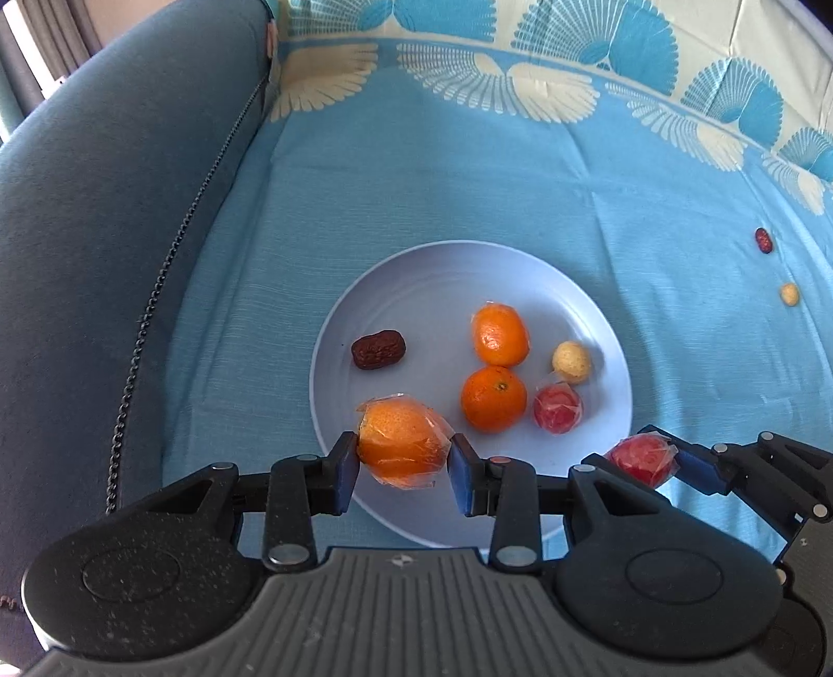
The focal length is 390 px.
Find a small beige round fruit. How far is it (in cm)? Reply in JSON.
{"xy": [571, 358], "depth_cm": 23.0}
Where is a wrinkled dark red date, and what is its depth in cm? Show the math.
Position in the image: (383, 349)
Edges: (353, 357), (404, 342)
Size in pixels = sqrt((404 - 353)**2 + (357 - 342)**2) = 53 px
Actual size ~ 3.2 cm
Depth = focal length * actual size / size in pixels = 390 * 3.2 / 53 = 23.5 cm
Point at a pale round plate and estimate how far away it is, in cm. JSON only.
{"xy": [426, 292], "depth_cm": 25.8}
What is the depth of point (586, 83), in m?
0.403
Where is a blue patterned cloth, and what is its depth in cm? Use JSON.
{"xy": [386, 147], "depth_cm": 33.8}
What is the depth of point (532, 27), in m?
0.362
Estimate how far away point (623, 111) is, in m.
0.391
